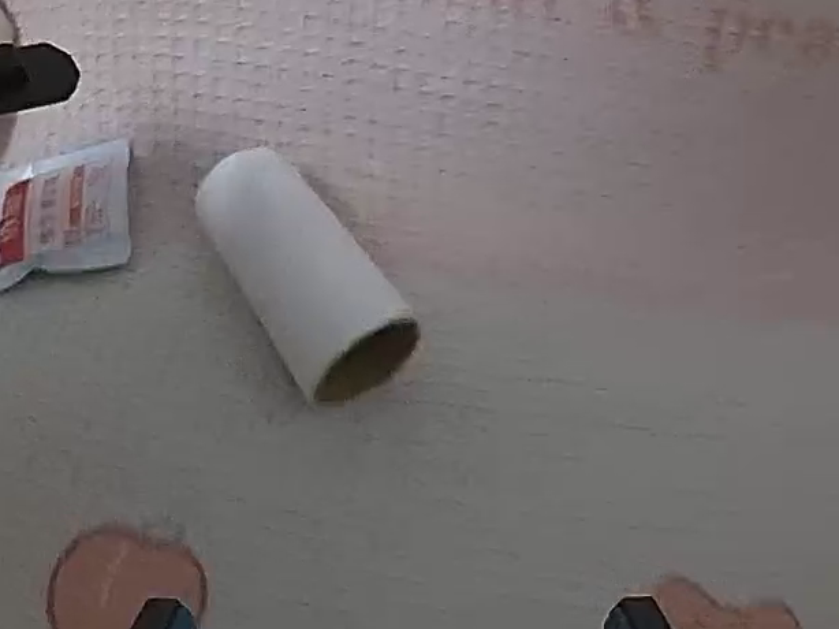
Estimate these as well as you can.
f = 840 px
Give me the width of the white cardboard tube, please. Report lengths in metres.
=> ~0.046m
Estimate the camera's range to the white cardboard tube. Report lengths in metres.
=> ~0.291m
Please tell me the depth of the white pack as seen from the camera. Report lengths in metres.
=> ~0.339m
